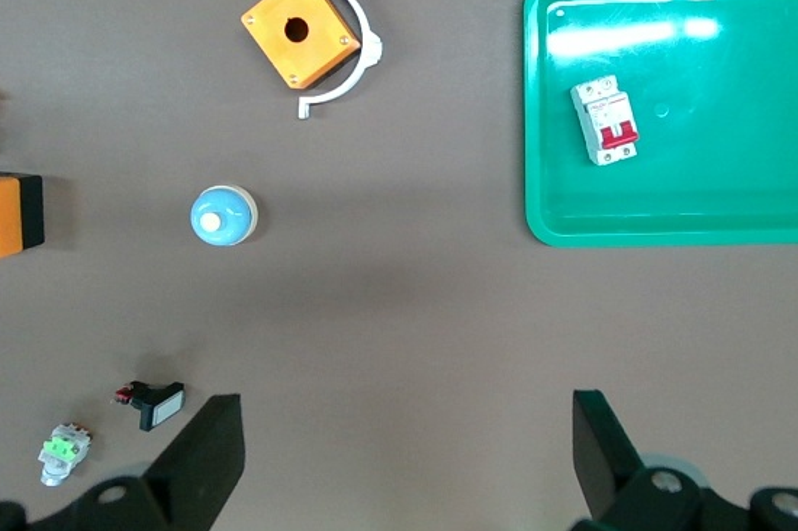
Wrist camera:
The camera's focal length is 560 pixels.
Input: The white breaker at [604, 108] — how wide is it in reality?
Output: About 4 cm.
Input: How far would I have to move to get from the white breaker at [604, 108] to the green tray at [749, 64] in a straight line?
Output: Roughly 17 cm in a straight line.
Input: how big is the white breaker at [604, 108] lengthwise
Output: That's around 8 cm.
